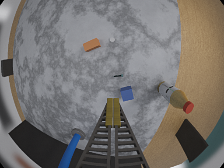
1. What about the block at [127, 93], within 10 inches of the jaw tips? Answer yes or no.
yes
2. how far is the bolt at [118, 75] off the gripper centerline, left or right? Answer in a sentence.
The left/right gap between the gripper fingers and the bolt at [118, 75] measures 2.1 centimeters to the right.
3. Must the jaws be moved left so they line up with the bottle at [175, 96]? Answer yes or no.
no
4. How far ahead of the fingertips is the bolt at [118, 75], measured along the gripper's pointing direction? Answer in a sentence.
In the gripper's forward direction, the gap from the tips to the bolt at [118, 75] measures 19.0 centimeters.
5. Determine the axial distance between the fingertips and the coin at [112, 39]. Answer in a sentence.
Depth-wise, along the approach, the coin at [112, 39] lies in front of the fingers by 24.0 centimeters.
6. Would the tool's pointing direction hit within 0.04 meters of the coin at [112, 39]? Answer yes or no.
no
